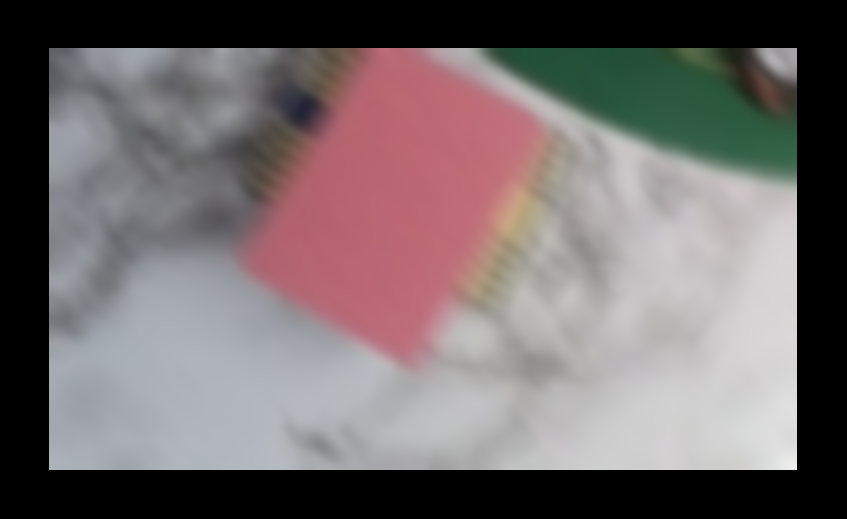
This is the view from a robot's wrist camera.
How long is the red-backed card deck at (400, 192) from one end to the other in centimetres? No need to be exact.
9 cm.

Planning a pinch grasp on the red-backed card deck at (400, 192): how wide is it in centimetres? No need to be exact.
6 cm.

